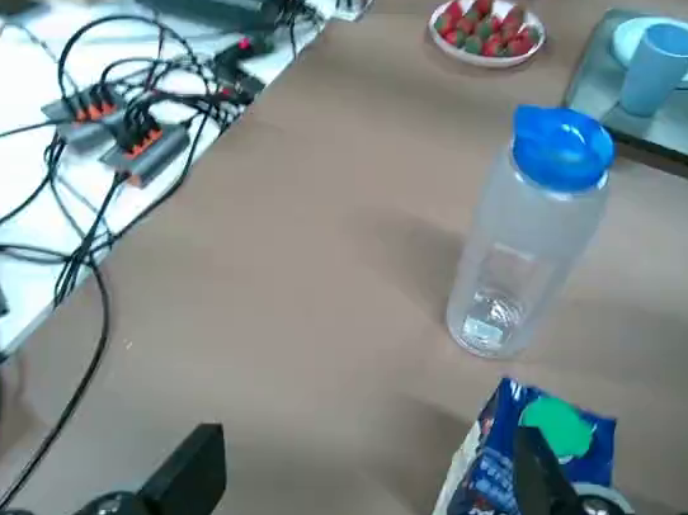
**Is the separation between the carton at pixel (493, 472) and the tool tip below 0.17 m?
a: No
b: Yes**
b

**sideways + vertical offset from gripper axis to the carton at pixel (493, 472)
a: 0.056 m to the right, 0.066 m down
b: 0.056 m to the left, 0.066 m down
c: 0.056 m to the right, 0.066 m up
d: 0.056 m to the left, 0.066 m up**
a

